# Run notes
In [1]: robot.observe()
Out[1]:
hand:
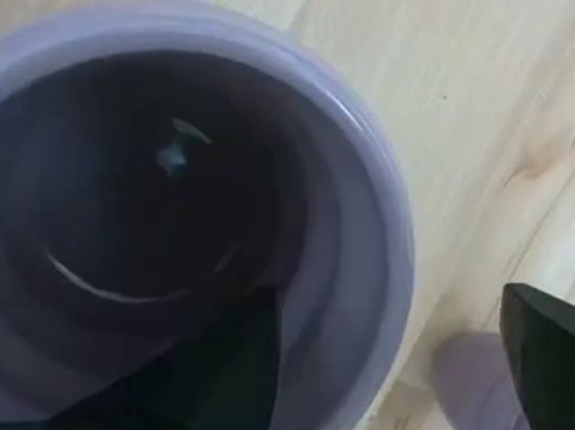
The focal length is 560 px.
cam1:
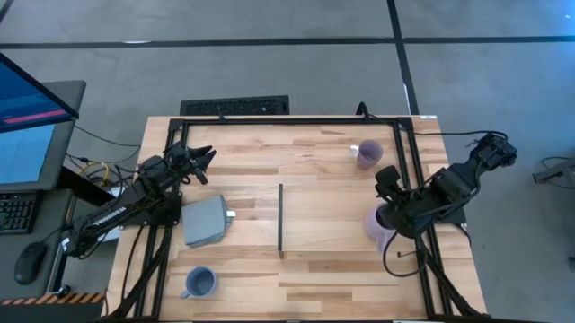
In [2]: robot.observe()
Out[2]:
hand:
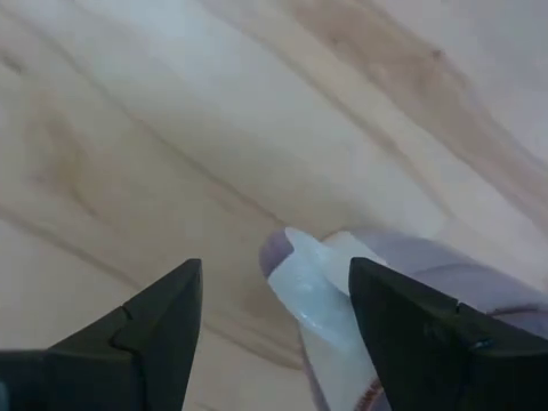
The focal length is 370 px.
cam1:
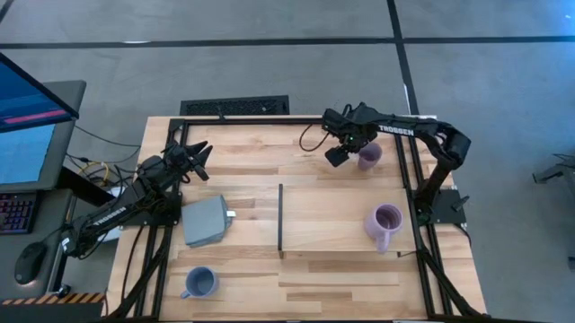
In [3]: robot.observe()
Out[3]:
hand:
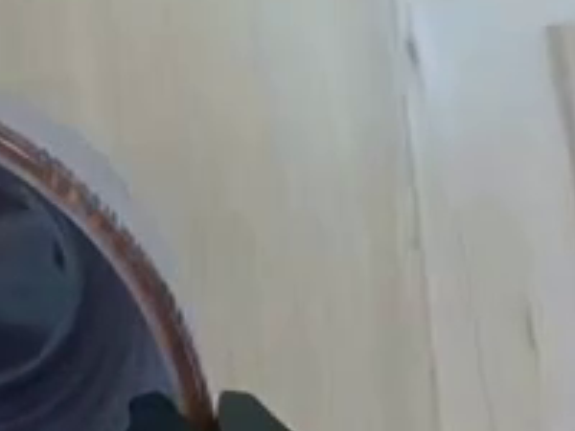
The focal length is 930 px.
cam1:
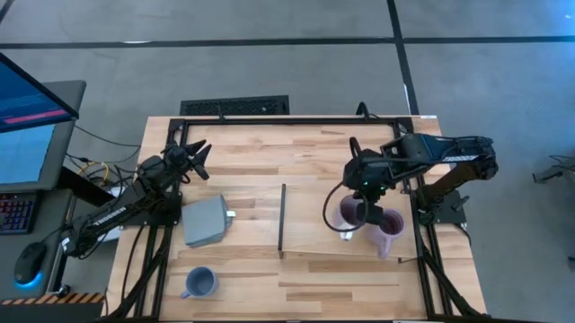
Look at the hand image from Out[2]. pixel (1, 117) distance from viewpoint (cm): 15.3
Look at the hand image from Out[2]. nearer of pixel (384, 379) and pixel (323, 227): pixel (384, 379)
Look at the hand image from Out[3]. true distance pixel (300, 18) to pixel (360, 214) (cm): 8.2
